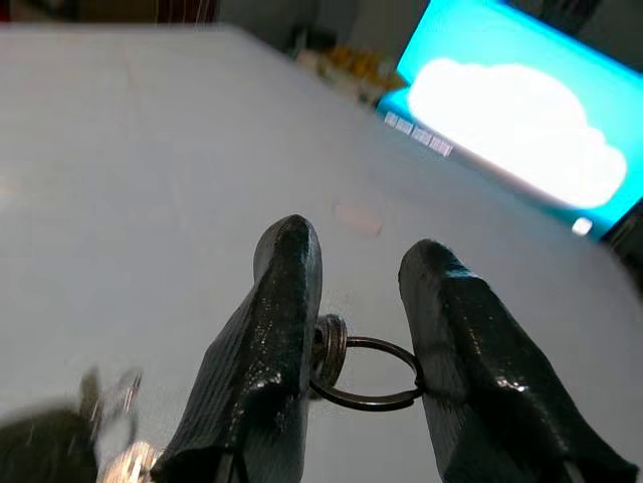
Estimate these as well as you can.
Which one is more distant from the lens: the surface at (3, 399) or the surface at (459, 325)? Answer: surface at (3, 399)
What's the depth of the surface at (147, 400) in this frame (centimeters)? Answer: 18.7
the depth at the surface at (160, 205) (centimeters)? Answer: 30.4
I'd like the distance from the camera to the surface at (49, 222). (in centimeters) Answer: 24.6
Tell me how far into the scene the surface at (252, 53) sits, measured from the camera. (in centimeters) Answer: 90.6
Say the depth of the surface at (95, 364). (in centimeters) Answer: 19.0
